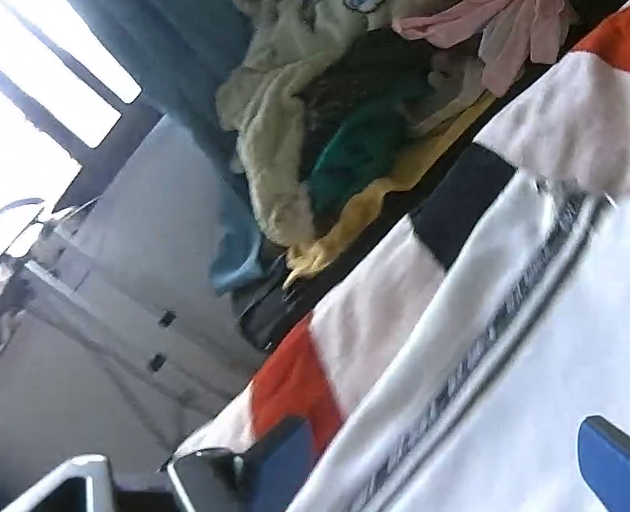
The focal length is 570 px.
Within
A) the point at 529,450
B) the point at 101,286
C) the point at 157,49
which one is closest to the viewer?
the point at 529,450

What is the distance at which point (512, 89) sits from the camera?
0.927m

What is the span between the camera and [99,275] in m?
1.481

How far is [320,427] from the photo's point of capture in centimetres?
39.6

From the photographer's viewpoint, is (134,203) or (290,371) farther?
(134,203)

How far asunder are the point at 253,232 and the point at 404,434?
1.075 m

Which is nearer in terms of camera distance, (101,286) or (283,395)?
(283,395)

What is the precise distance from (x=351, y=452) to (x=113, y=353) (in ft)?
4.320

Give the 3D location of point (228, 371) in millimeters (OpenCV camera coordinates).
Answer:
(-249, 314, 1574)

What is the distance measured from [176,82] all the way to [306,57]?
378 mm

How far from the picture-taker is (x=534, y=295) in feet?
0.926

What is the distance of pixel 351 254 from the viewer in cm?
101.5

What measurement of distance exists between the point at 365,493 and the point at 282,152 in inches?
34.74

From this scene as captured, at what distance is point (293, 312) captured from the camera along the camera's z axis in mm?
1065

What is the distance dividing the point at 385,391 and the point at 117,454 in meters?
1.647

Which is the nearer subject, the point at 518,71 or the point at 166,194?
the point at 518,71

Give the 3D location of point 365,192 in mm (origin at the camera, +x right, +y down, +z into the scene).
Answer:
(89, -115, 1029)

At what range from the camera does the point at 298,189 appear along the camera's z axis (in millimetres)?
1108

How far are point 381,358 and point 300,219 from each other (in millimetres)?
749

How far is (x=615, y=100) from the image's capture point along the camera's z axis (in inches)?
13.64

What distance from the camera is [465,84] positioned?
98.8 cm

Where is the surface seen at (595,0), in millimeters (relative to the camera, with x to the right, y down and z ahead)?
(436, -435, 798)

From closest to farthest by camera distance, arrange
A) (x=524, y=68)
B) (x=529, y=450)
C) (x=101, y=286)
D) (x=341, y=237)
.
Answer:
(x=529, y=450)
(x=524, y=68)
(x=341, y=237)
(x=101, y=286)
